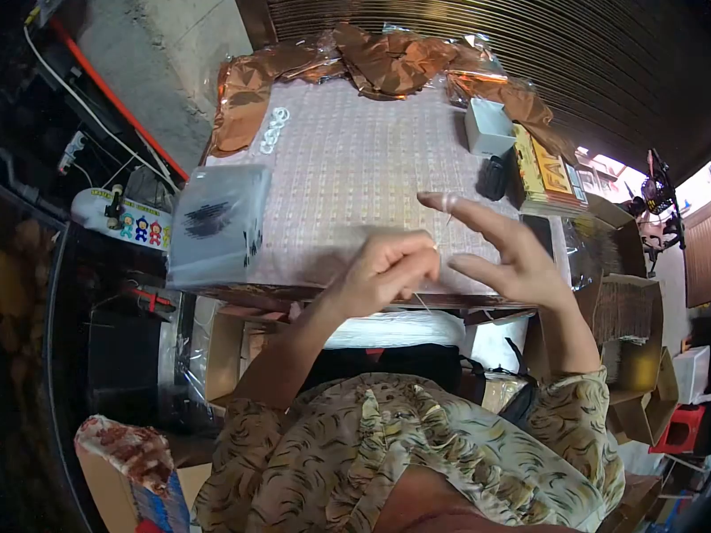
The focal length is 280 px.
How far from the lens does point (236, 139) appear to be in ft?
1.999

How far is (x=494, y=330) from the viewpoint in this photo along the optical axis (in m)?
0.954

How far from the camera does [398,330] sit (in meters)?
0.599

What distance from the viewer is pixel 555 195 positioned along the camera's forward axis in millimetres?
434

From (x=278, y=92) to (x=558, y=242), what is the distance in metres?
0.808

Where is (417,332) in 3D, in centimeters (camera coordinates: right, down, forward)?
(13.9, 15.0, 59.7)

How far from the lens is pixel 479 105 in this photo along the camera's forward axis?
0.496 m

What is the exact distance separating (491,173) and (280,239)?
46.2 cm

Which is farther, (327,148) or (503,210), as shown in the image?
(327,148)

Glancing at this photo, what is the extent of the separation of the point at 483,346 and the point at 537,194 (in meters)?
0.692

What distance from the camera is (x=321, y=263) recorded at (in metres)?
0.494

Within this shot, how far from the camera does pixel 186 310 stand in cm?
111.5

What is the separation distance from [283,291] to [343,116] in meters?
0.440

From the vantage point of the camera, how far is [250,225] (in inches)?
20.05

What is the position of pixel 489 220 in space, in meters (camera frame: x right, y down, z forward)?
(0.122, -0.042, 0.226)

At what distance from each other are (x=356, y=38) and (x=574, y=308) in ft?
2.947

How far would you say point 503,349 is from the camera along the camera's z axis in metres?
0.940

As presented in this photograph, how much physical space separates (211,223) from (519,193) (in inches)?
26.05

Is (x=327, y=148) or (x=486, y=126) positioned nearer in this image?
(x=486, y=126)

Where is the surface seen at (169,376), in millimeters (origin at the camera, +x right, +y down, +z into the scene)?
(-845, 500, 965)
